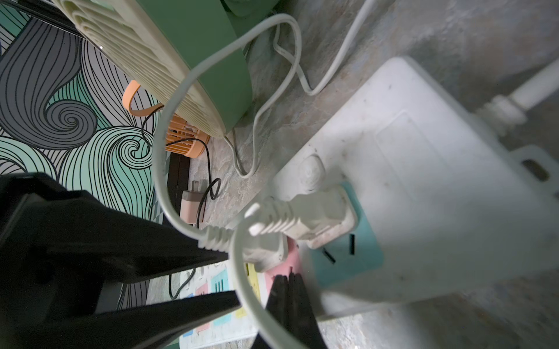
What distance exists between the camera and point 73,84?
510 mm

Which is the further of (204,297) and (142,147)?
(142,147)

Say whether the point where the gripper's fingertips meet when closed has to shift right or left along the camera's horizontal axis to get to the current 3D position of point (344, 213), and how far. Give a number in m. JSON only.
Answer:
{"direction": "right", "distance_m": 0.026}

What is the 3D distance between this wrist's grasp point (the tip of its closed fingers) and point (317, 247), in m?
0.022

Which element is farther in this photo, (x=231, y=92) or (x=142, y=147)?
(x=142, y=147)

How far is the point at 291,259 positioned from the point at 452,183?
0.266 feet

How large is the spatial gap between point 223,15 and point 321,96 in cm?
8.6

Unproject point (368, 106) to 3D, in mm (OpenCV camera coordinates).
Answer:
(37, -27, 86)

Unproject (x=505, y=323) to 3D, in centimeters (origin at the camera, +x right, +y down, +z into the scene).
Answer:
(7.9, 5.0, 7.0)

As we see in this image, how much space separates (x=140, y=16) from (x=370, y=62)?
13.3 cm

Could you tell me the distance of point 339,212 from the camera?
8.7 cm

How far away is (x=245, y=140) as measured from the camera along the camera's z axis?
0.252m

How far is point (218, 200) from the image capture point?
0.932ft

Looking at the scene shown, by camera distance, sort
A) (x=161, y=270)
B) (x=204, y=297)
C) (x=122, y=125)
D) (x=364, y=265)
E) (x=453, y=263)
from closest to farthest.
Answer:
(x=453, y=263) < (x=364, y=265) < (x=204, y=297) < (x=161, y=270) < (x=122, y=125)

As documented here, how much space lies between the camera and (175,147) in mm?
348

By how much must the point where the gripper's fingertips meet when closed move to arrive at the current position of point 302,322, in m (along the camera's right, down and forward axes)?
(0.005, -0.004, -0.030)

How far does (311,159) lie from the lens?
0.112 meters

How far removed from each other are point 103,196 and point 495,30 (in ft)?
2.487

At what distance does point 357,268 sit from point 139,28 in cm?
16.4

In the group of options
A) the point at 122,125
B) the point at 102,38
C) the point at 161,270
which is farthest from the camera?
the point at 122,125

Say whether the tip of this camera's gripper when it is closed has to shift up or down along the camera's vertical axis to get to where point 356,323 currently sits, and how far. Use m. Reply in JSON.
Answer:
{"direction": "down", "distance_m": 0.028}

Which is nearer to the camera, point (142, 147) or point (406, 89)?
point (406, 89)

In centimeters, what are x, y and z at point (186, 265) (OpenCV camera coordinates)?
(-6.2, 5.5, 12.4)

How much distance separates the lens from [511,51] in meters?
0.077

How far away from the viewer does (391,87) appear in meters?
0.079

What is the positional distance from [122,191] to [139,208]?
65 millimetres

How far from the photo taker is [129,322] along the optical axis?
8.6cm
